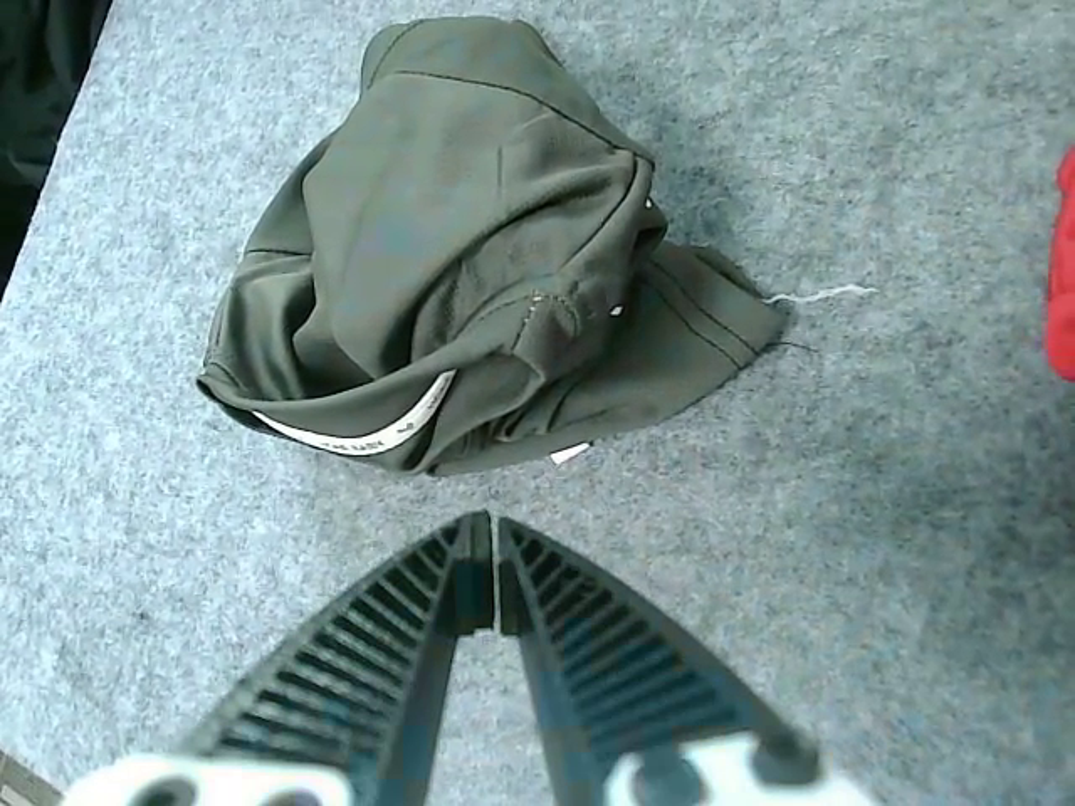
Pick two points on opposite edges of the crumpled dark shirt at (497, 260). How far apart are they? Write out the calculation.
True span ≈ 13.2 cm
Edges: (299, 442), (630, 139)
Span in the image = √((630 − 299)² + (442 − 139)²) = 449 px
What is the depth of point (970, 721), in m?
0.195
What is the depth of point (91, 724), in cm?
30.6
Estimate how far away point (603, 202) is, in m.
0.193
